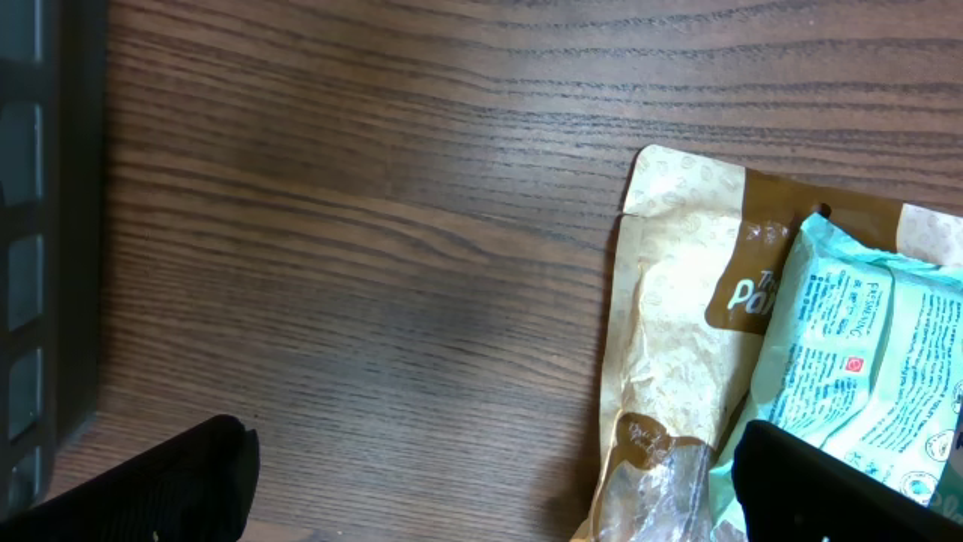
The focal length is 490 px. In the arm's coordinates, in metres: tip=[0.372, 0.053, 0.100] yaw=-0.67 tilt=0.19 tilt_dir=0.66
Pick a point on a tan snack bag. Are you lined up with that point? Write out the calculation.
Tan snack bag: pixel (713, 217)
Where the gripper would land: (468, 285)
Error right in the picture ≈ 0.094 m
Error up in the picture ≈ 0.029 m
Picture right, in the arm's axes = (cos(yaw), sin(yaw)) = (cos(-0.67), sin(-0.67)) = (0.784, -0.621)
Picture up, in the arm's axes = (-sin(yaw), cos(yaw)) = (0.621, 0.784)
Move = error right × picture right + error up × picture up = 0.094 × (0.784, -0.621) + 0.029 × (0.621, 0.784) = (0.092, -0.036) m
New position = tip + move = (0.372, 0.053) + (0.092, -0.036) = (0.464, 0.017) m
Length of the move = √(0.092² + (-0.036)²) = 0.099 m
Lined up (within 0.02 m)? 0.099 ≥ 0.02, so no
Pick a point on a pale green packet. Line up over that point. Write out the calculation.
Pale green packet: pixel (858, 377)
Where the gripper would land: (468, 285)
Error right in the picture ≈ 0.140 m
Error up in the picture ≈ -0.023 m
Picture right, in the arm's axes = (cos(yaw), sin(yaw)) = (cos(-0.67), sin(-0.67)) = (0.784, -0.621)
Picture up, in the arm's axes = (-sin(yaw), cos(yaw)) = (0.621, 0.784)
Move = error right × picture right + error up × picture up = 0.140 × (0.784, -0.621) + (-0.023) × (0.621, 0.784) = (0.095, -0.105) m
New position = tip + move = (0.372, 0.053) + (0.095, -0.105) = (0.467, -0.052) m
Length of the move = √(0.095² + (-0.105)²) = 0.142 m
Lined up already (within 0.02 m)? 0.142 ≥ 0.02, so no
